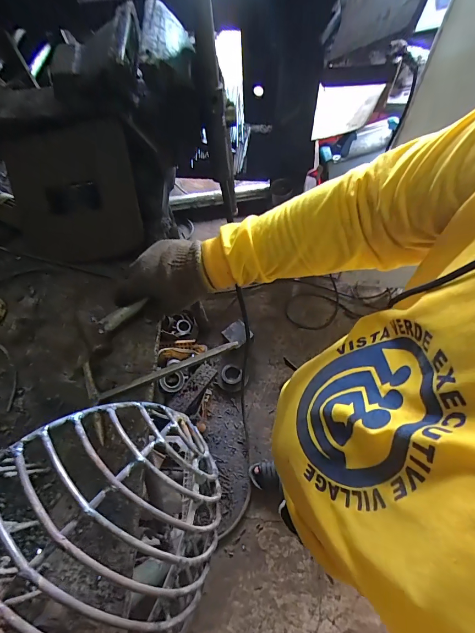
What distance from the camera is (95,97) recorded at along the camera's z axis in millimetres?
447

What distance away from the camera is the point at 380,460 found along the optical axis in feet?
0.718

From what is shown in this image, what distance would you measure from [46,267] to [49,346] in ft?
0.467

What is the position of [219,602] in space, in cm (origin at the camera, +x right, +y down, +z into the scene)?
(-6.0, 97.2, 100.2)

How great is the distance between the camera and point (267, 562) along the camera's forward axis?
3.410 ft

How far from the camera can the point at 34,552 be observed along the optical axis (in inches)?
14.32

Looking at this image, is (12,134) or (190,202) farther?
(190,202)

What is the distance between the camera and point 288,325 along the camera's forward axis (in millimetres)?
1405

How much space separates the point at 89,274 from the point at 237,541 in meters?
1.042

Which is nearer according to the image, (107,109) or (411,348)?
(411,348)

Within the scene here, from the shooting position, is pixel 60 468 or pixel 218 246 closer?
pixel 60 468

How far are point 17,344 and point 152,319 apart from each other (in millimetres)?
210

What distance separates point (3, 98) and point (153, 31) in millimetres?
266

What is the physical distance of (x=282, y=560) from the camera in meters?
1.037

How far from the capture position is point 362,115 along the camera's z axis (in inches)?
48.58

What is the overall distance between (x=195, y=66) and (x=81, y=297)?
0.358m

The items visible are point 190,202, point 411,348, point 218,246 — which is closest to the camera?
point 411,348

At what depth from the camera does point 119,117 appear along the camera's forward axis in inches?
18.56

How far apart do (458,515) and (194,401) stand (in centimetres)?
103.0

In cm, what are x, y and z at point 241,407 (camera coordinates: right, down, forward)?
(1.6, 37.4, 127.2)

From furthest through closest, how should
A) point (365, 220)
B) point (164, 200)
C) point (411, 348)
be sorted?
point (164, 200) > point (365, 220) > point (411, 348)

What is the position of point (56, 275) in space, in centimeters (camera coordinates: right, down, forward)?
(-29.6, -6.2, 54.3)

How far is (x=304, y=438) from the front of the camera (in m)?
0.295
